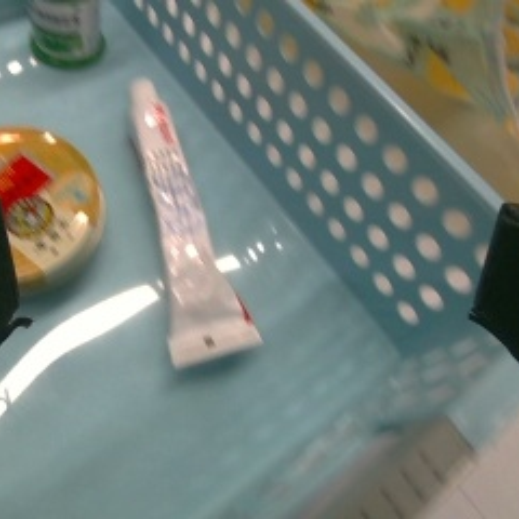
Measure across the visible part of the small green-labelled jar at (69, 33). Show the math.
Real span: about 3.5 cm
Edge pixels: (31, 33), (102, 33)
Apparent span = 102 - 31 = 71 px
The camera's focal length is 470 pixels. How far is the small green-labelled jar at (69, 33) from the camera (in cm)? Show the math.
Distance from the camera = focal length * real span / apparent span = 470 * 3.5 / 71 = 23.2 cm
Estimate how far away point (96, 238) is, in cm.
18.5
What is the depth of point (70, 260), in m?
0.17
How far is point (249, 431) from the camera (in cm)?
17.9
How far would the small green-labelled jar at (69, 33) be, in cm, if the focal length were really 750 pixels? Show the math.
Distance from the camera = focal length * real span / apparent span = 750 * 3.5 / 71 = 37.0 cm
